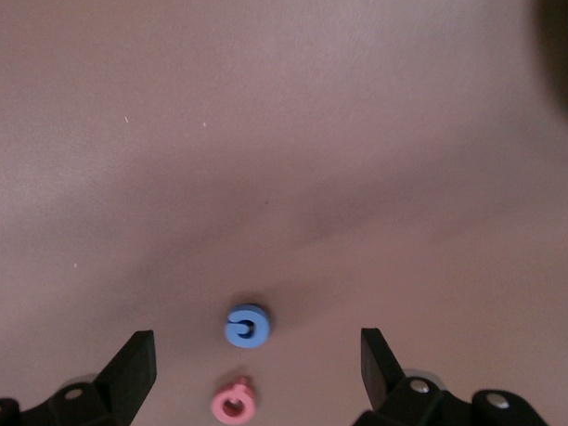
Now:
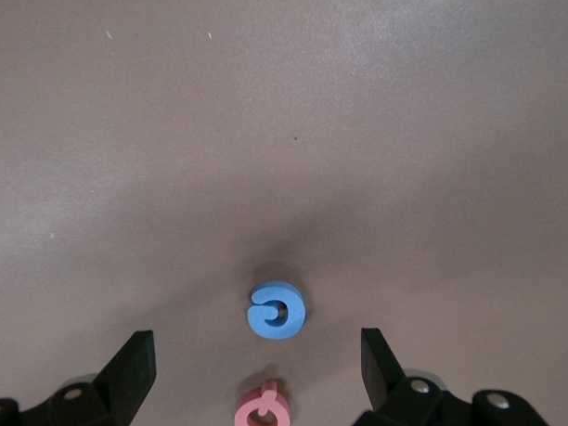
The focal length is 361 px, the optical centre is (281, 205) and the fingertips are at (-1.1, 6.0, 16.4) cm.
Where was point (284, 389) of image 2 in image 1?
[252, 384]
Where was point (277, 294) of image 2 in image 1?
[248, 316]
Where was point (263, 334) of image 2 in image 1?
[236, 344]
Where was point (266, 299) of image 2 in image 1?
[240, 319]
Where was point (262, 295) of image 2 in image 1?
[237, 315]
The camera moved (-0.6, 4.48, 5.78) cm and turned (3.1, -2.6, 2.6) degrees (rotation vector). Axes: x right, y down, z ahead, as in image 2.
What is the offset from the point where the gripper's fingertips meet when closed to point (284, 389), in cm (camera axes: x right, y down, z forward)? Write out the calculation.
Match in image 1: (252, 384)
Lens distortion: small, but the point shifts too little to triangulate reliably
Depth ≈ 21.3 cm
Right of the camera = (x − centre x) × depth / focal length = (284 − 281) × 21.3 / 361 = 0.2 cm
Down from the camera = (y − centre y) × depth / focal length = (389 − 205) × 21.3 / 361 = 10.9 cm
From the fingertips = (right, down, depth) − fingertips = (0.2, 10.9, 21.3) − (-1.1, 6.0, 16.4) = (1.3, 4.9, 4.9) cm
Would closing now pinch that exact spot? no
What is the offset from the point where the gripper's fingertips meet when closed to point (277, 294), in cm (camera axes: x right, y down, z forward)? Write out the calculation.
Match in image 1: (248, 316)
Lens distortion: small
Without the rotation = (248, 316) rotated by (-3.1, 2.6, -2.6) degrees = (270, 338)
Parallax in y = 338 − 294 = 44 px
Pixels from centre = 338 − 205 = 133 px
Depth = (focal length × move down − pixels from centre × move ahead) / parallax = (361 × 4.48 − 133 × 5.78) / 44 = (1617.28 − 768.74) / 44 = 848.54 / 44 = 19.3 cm
Right of the camera = (x − centre x) × depth / focal length = (277 − 281) × 19.3 / 361 = -0.2 cm
Down from the camera = (y − centre y) × depth / focal length = (294 − 205) × 19.3 / 361 = 4.8 cm
From the fingertips = (right, down, depth) − fingertips = (-0.2, 4.8, 19.3) − (-1.1, 6.0, 16.4) = (0.9, -1.2, 2.9) cm
Would closing now pinch that exact spot? no
